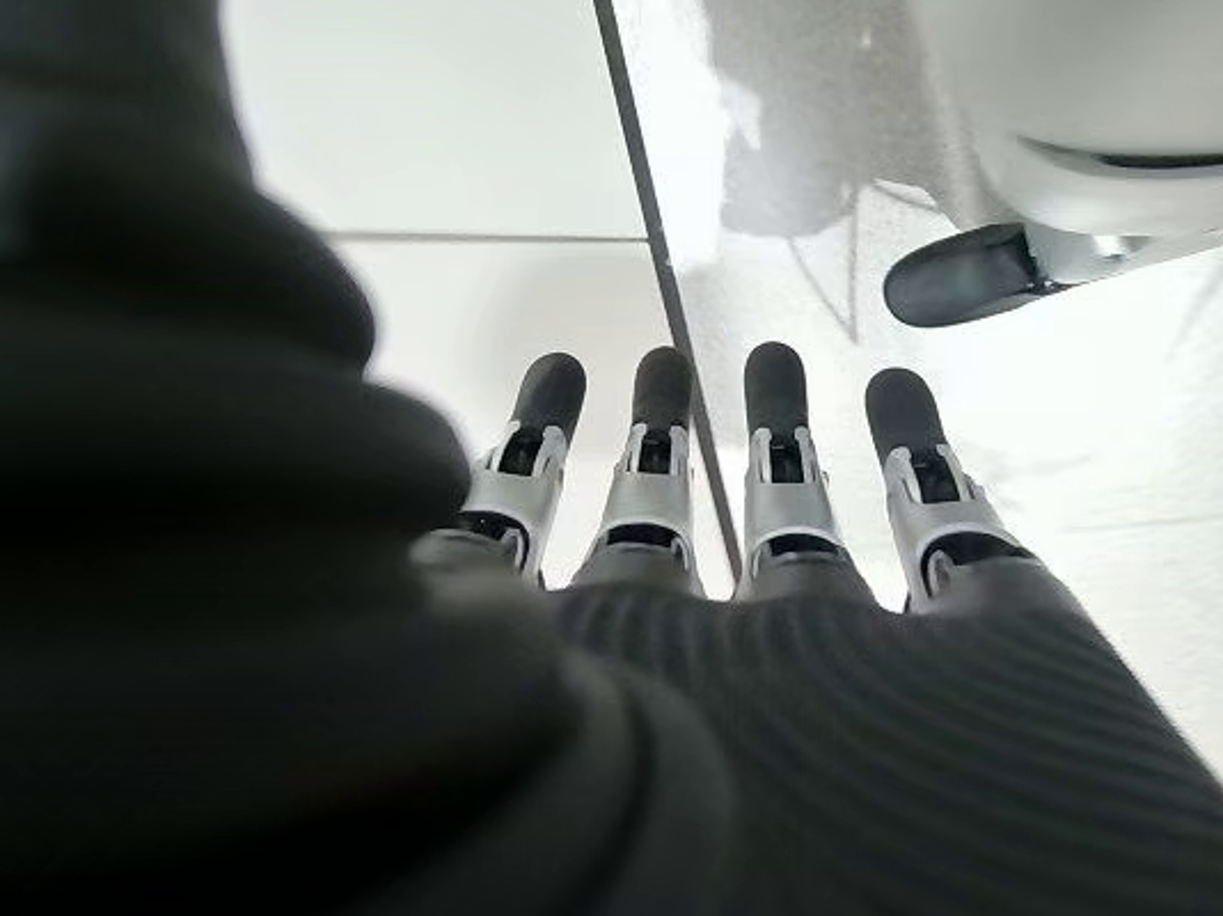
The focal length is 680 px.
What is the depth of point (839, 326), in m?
0.566
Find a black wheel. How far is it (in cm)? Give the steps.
Pixel: (969, 275)
Edges: (951, 237), (978, 317)
Span in the image = √((978 - 951)² + (317 - 237)²) = 84 px
True span ≈ 6.3 cm
Depth = focal length · true span / span in the image = 680 · 6.3 / 84 = 51.0 cm
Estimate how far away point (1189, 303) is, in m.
0.489
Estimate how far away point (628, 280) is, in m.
0.489
